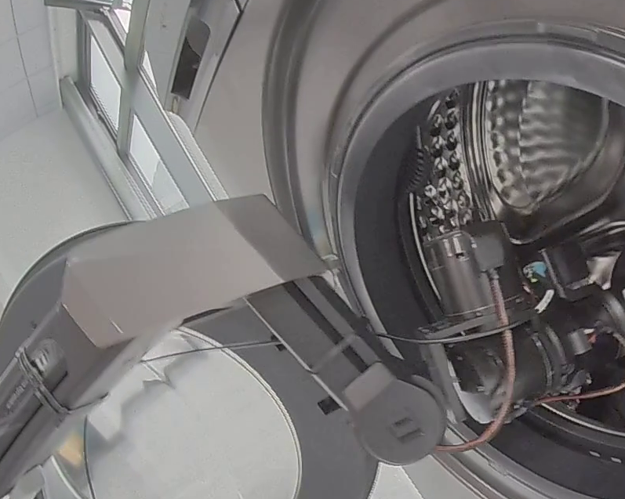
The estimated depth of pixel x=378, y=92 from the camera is 0.211 m.
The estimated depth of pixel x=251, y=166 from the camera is 0.370 m.
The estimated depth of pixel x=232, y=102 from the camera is 0.335 m.
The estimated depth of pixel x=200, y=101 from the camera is 0.381 m.
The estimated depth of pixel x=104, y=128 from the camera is 3.488 m.
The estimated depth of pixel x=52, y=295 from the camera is 0.364 m.
